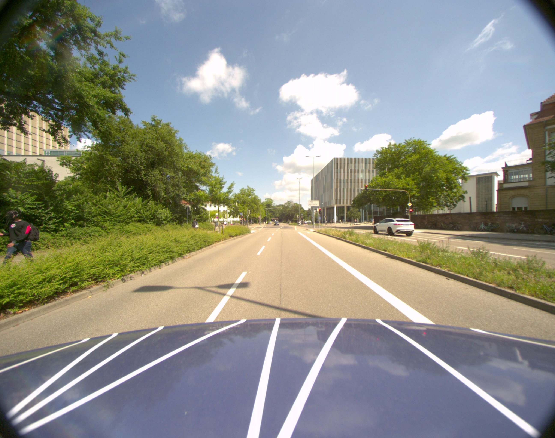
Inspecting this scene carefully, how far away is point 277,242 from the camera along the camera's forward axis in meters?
14.4

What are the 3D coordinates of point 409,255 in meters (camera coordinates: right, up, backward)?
(4.91, -1.30, -7.29)

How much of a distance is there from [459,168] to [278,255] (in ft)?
115

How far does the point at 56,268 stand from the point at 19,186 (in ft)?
32.8

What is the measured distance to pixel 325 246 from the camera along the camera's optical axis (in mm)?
11680

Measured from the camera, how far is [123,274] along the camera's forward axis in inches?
205

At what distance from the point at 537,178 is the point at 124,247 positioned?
48.0 metres

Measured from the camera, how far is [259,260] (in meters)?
8.15

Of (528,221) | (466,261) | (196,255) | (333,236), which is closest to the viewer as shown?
(466,261)

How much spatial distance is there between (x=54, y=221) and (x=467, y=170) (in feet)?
151

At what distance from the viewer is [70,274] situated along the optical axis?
13.5 ft

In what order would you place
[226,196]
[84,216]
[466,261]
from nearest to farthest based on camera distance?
[466,261]
[84,216]
[226,196]

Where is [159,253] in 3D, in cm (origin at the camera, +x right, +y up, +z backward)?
(-421, -116, -690)

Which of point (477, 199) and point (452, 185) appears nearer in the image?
point (452, 185)

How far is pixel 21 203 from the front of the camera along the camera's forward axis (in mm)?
7686

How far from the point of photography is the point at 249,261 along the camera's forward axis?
7.99m

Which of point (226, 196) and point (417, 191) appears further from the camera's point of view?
point (417, 191)

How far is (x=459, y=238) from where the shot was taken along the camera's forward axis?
57.3ft

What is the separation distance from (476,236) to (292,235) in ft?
56.1

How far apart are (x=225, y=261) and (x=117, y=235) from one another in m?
9.42

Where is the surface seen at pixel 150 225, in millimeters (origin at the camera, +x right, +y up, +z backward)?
(-10581, -402, -16058)

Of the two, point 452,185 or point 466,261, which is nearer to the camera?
point 466,261

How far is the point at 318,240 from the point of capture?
14.4m
